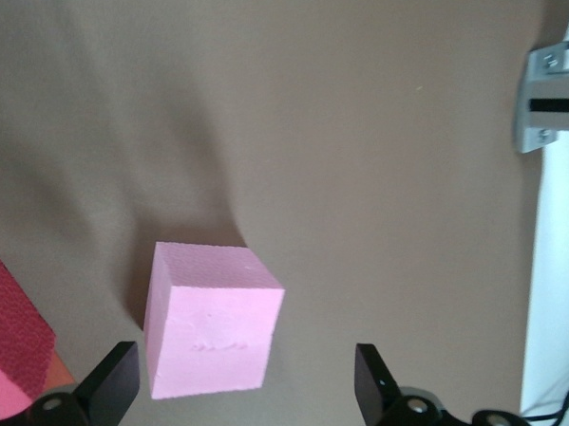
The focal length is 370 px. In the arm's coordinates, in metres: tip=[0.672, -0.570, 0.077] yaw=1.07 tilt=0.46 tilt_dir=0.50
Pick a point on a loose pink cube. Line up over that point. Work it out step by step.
Loose pink cube: pixel (211, 319)
Where the gripper would land: (230, 333)
Gap right in the picture ≈ -0.009 m
Gap up in the picture ≈ 0.011 m
Picture right, in the arm's axes = (cos(yaw), sin(yaw)) = (cos(1.07), sin(1.07)) = (0.480, 0.877)
Picture up, in the arm's axes = (-sin(yaw), cos(yaw)) = (-0.877, 0.480)
Move = gap right · picture right + gap up · picture up = -0.009 · (0.480, 0.877) + 0.011 · (-0.877, 0.480) = (-0.014, -0.003) m
Goal = tip + move = (0.672, -0.570) + (-0.014, -0.003) = (0.658, -0.573) m
Distance to move = √((-0.014)² + (-0.003)²) = 0.014 m
Lined up to begin with (within 0.02 m)? 0.014 < 0.02, so yes
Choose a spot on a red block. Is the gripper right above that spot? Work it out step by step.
Red block: pixel (5, 321)
Where the gripper would land: (230, 333)
Gap right in the picture ≈ -0.099 m
Gap up in the picture ≈ 0.018 m
Picture right, in the arm's axes = (cos(yaw), sin(yaw)) = (cos(1.07), sin(1.07)) = (0.480, 0.877)
Picture up, in the arm's axes = (-sin(yaw), cos(yaw)) = (-0.877, 0.480)
Move = gap right · picture right + gap up · picture up = -0.099 · (0.480, 0.877) + 0.018 · (-0.877, 0.480) = (-0.063, -0.078) m
Goal = tip + move = (0.672, -0.570) + (-0.063, -0.078) = (0.609, -0.648) m
Distance to move = √((-0.063)² + (-0.078)²) = 0.100 m
Lined up (within 0.02 m)? 0.100 ≥ 0.02, so no
